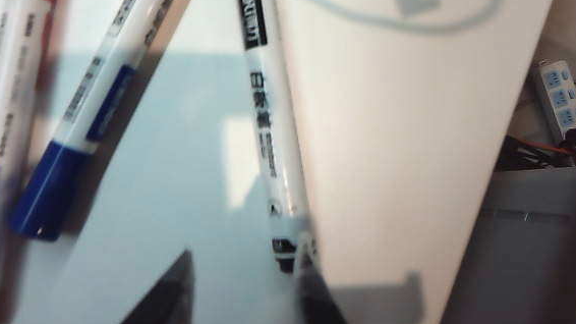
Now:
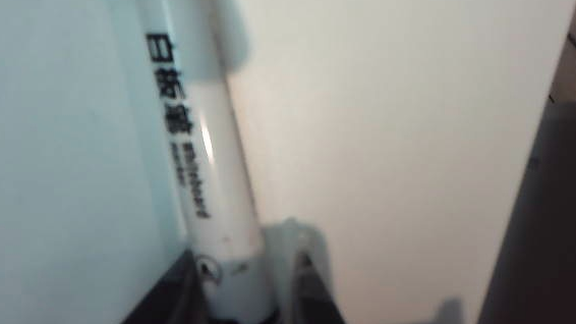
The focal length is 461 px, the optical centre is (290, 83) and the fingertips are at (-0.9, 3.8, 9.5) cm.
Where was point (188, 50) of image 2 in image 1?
[272, 82]
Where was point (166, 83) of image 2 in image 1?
[259, 99]
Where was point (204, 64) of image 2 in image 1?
[279, 90]
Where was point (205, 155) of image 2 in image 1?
[277, 141]
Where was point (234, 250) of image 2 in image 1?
[290, 197]
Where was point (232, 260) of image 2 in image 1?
[288, 203]
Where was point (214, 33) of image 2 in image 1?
[286, 74]
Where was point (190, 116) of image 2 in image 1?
[270, 118]
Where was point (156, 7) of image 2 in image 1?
[256, 58]
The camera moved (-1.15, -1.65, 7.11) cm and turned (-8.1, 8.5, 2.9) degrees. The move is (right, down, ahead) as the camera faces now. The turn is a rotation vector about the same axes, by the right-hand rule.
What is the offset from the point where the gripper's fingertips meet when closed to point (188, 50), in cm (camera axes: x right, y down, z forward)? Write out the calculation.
Match in image 1: (272, 82)
Lens distortion: small
With the camera's turn undone = (272, 82) rotated by (8.1, -8.5, -2.9) degrees = (200, 18)
Shift in y = 18 - 50 = -32 px
Pixels from centre = 18 - 83 = -65 px
Depth = (focal length · move down - pixels from centre · move ahead) / shift = (461 · (-1.65) - (-65) · 7.11) / (-32) = (-760.65 - (-462.15)) / (-32) = -298.5 / (-32) = 9.3 cm
Right of the camera = (x - centre x) · depth / focal length = (188 - 290) · 9.3 / 461 = -2.1 cm
Down from the camera = (y - centre y) · depth / focal length = (50 - 83) · 9.3 / 461 = -0.7 cm
From the fingertips = (right, down, depth) - fingertips = (-2.1, -0.7, 9.3) - (-0.9, 3.8, 9.5) = (-1.2, -4.5, -0.2) cm
Would closing now pinch that exact spot? no
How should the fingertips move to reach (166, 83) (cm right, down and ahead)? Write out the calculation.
Match in image 1: (259, 99)
Lens distortion: small
With the camera's turn undone = (259, 99) rotated by (8.1, -8.5, -2.9) degrees = (188, 37)
Shift in y = 37 - 83 = -46 px
Pixels from centre = 37 - 83 = -46 px
Depth = (focal length · move down - pixels from centre · move ahead) / shift = (461 · (-1.65) - (-46) · 7.11) / (-46) = (-760.65 - (-327.06)) / (-46) = -433.59 / (-46) = 9.4 cm
Right of the camera = (x - centre x) · depth / focal length = (166 - 290) · 9.4 / 461 = -2.5 cm
Down from the camera = (y - centre y) · depth / focal length = (83 - 83) · 9.4 / 461 = 0.0 cm
From the fingertips = (right, down, depth) - fingertips = (-2.5, 0.0, 9.4) - (-0.9, 3.8, 9.5) = (-1.6, -3.8, -0.1) cm
Would closing now pinch that exact spot? no
